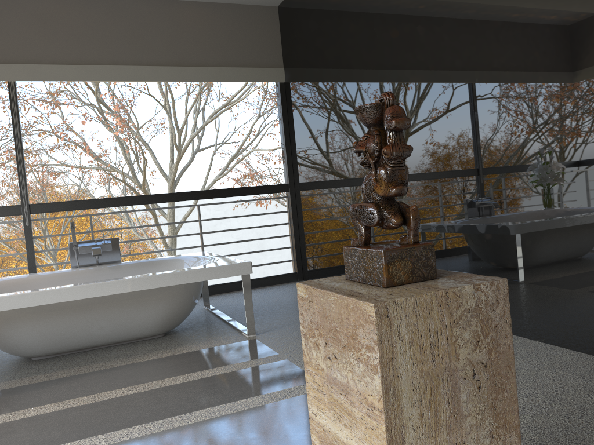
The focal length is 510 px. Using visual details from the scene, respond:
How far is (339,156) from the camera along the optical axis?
4.62m

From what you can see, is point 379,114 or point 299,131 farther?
point 299,131

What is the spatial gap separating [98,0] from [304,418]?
442cm

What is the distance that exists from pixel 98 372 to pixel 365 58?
2949mm

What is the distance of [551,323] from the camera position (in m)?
2.68

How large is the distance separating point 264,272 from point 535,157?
16.7 ft

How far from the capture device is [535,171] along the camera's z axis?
8.81 feet

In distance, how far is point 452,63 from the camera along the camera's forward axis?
3.17m

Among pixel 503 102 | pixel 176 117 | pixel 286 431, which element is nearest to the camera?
pixel 286 431

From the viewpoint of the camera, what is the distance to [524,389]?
7.09 ft

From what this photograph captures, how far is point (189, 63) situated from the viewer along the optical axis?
5191 mm

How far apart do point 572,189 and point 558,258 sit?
361mm

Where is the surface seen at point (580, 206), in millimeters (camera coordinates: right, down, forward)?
(1357, -52, 2459)

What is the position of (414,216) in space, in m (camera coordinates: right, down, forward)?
(0.23, 0.00, 1.01)

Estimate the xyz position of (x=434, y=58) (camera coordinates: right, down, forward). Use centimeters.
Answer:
(89, -103, 331)

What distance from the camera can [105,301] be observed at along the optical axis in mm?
3299

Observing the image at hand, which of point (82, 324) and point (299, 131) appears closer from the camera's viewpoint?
point (82, 324)

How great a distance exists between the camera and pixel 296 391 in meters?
2.38

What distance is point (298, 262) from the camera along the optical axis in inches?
222

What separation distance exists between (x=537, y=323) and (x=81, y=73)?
14.1 feet

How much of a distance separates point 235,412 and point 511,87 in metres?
2.17

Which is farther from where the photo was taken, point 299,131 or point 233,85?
point 233,85

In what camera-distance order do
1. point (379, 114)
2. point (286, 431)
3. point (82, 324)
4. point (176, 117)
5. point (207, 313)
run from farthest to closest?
point (176, 117)
point (207, 313)
point (82, 324)
point (286, 431)
point (379, 114)
